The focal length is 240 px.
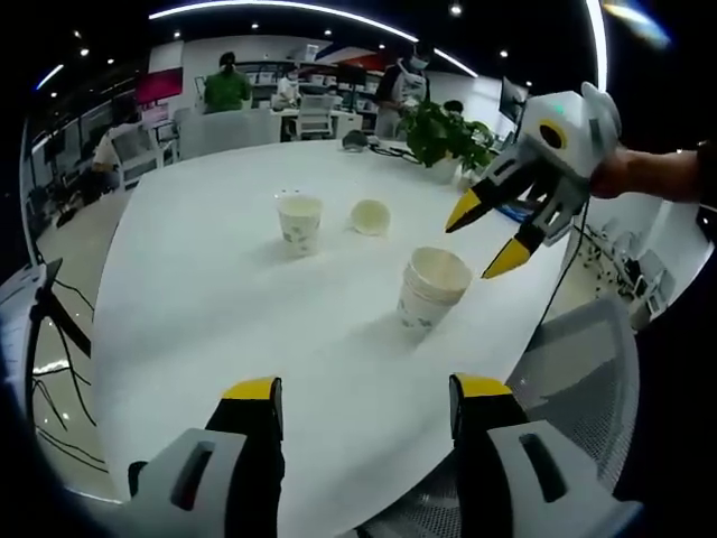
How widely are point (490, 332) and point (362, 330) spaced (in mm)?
207

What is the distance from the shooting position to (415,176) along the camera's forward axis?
0.847 metres

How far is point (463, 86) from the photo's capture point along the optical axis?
12.495 ft

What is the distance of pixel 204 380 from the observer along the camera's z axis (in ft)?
0.680

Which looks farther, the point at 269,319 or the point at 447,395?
the point at 269,319

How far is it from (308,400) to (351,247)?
0.285 metres

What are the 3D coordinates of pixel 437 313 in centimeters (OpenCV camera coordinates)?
(8.4, 5.0, 26.6)

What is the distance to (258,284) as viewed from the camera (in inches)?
13.11

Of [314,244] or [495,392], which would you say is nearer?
[495,392]

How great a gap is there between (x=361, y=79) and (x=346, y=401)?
4.168m

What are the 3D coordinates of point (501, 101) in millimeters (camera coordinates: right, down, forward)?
(1143, -1422, 1367)

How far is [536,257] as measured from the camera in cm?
56.2

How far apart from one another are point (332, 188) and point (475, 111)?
527.1 cm

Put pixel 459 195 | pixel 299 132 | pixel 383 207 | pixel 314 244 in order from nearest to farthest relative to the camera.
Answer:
pixel 314 244 < pixel 383 207 < pixel 459 195 < pixel 299 132

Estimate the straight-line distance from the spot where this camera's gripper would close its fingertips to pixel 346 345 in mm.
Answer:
168

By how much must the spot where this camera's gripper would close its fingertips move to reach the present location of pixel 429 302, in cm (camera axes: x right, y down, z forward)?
(7.4, -1.5, 13.2)

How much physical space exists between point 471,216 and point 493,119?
17.789 ft

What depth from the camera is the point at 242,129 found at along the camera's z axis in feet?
2.687

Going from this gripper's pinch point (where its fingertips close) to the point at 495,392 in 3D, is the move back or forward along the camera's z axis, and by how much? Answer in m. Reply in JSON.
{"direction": "back", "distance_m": 0.044}

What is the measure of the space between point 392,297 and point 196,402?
12.18 inches

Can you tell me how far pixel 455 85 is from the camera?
12.816 ft

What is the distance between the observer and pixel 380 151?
1.051m

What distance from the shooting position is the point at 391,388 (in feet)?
0.823

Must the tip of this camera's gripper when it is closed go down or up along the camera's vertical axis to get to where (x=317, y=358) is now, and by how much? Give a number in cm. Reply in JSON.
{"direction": "down", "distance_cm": 5.4}

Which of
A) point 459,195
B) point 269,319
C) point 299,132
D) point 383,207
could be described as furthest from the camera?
point 299,132

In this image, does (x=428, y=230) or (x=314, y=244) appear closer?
(x=314, y=244)

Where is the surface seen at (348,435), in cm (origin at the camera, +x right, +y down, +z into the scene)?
(-1.7, 17.1, 20.2)
